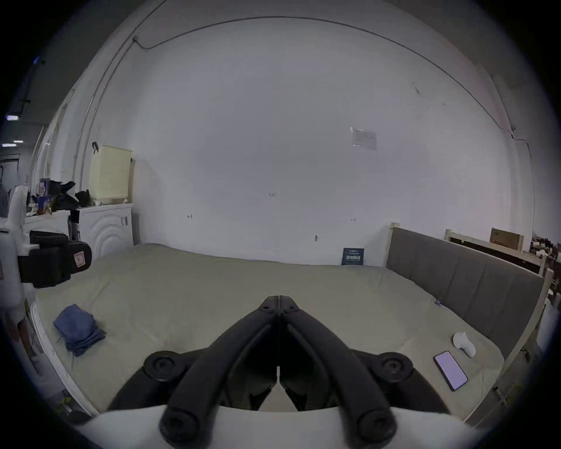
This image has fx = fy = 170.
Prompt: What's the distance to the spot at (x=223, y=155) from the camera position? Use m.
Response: 1.111 m

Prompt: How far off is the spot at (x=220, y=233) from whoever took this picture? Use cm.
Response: 117.7 cm

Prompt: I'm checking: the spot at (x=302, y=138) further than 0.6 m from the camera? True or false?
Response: true

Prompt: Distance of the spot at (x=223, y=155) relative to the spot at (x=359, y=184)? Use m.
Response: 1.018 m

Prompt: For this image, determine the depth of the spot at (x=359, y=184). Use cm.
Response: 110.4 cm

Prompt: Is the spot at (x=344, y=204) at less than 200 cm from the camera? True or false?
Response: true

